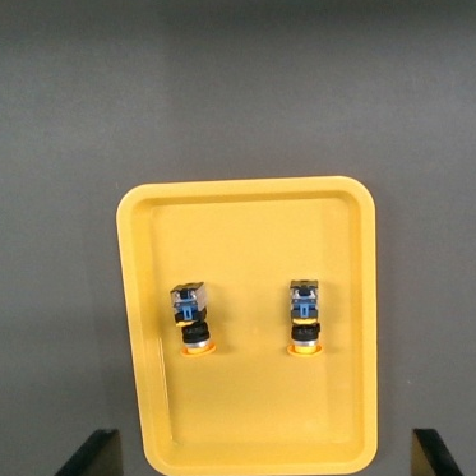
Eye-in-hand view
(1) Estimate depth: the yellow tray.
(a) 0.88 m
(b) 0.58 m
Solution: (b) 0.58 m
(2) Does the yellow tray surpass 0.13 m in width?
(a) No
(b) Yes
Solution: (b) Yes
